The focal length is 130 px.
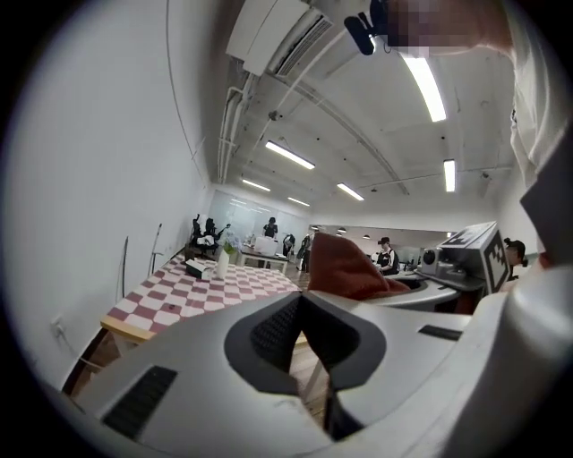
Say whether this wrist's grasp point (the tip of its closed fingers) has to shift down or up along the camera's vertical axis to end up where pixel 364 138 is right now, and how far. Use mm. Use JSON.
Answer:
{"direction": "up", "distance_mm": 1836}

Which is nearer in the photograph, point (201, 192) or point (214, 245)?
point (214, 245)

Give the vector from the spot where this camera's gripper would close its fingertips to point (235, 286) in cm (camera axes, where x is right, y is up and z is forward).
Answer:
(-36.8, -29.8, 65.3)

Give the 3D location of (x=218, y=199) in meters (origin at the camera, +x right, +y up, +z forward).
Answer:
(-2.645, 1.046, 4.351)

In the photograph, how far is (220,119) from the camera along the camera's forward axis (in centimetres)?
219.4

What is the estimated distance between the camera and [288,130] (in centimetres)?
263.3

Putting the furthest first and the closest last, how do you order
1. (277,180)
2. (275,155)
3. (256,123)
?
(277,180), (275,155), (256,123)

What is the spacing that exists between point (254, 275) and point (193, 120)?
209.6 cm

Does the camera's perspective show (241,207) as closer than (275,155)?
No

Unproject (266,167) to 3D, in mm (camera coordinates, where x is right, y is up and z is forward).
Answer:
(-994, 2193, 4504)

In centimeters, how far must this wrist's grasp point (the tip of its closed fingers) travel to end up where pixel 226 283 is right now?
83.6

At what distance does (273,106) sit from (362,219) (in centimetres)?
426.3

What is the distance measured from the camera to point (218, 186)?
4357 mm

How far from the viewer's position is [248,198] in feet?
15.38

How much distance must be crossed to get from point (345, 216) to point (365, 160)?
2325mm

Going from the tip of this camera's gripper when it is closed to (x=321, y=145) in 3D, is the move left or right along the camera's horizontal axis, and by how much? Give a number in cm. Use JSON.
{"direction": "right", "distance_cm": 64.0}

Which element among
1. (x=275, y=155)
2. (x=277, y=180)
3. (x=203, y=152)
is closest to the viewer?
(x=203, y=152)

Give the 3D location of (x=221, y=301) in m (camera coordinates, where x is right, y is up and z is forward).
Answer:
(-0.356, -0.349, 0.574)

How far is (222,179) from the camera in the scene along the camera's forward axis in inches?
160.96

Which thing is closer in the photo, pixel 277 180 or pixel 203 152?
pixel 203 152

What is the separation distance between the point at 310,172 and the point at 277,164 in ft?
3.55

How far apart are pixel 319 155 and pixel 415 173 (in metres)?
2.63

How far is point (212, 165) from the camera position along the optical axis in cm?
337.1

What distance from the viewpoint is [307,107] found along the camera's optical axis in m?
1.97

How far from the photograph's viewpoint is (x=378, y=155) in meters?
2.51

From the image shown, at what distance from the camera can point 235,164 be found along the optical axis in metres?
4.40

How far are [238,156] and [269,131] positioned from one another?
191.2 centimetres
